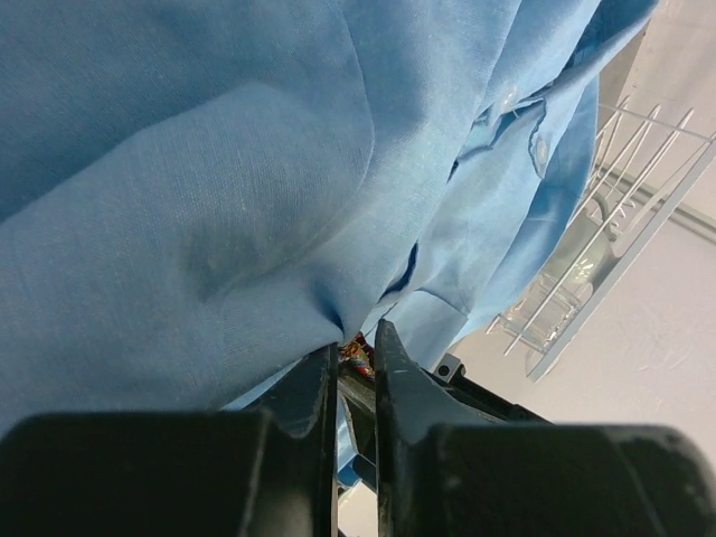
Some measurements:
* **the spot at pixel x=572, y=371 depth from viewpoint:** 32.9 in.
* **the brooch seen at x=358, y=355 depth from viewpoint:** 6.3 in.
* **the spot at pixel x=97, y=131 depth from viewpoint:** 3.0 in.
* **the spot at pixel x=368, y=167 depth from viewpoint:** 4.1 in.
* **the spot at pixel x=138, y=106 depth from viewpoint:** 3.1 in.
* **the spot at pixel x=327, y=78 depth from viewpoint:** 3.7 in.
